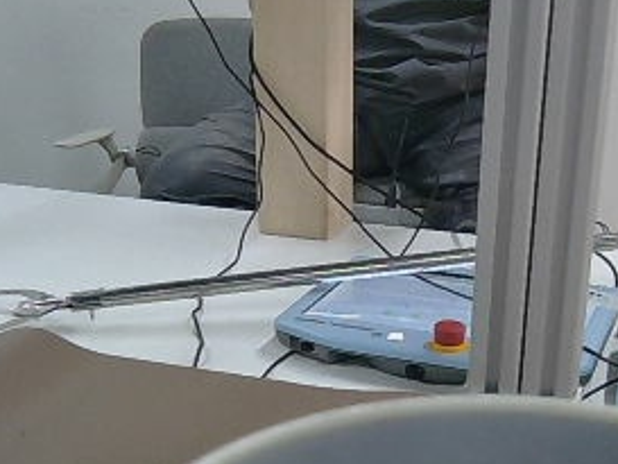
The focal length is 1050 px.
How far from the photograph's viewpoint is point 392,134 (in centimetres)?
162.6

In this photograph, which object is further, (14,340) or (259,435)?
(14,340)

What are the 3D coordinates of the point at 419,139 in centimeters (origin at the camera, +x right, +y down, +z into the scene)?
(16.9, -14.0, 160.5)

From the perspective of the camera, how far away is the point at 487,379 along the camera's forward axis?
594mm

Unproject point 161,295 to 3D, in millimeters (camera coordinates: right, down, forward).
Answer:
(-147, 64, 1062)

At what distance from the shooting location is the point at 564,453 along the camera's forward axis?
0.133 metres

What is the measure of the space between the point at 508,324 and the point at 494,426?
0.455 meters

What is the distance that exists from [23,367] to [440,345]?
0.362 m

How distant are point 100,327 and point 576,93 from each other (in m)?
0.629

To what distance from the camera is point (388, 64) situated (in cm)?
160.8

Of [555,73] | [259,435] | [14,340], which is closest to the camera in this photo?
[259,435]

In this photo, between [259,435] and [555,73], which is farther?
[555,73]

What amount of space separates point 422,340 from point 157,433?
36.0cm

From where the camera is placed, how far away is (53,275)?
47.22 inches

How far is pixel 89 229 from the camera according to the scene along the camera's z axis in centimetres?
137.3

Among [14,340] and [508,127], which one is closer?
[508,127]

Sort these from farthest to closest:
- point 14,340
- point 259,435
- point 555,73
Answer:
point 14,340, point 555,73, point 259,435

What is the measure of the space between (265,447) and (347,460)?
0.011 meters

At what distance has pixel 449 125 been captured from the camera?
5.195 ft

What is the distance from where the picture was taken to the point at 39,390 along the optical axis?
67.5 centimetres

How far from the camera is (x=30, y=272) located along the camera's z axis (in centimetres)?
120.9

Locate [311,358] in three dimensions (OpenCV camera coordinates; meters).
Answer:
(0.002, 0.117, 0.963)

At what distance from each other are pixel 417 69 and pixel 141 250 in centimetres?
54.0
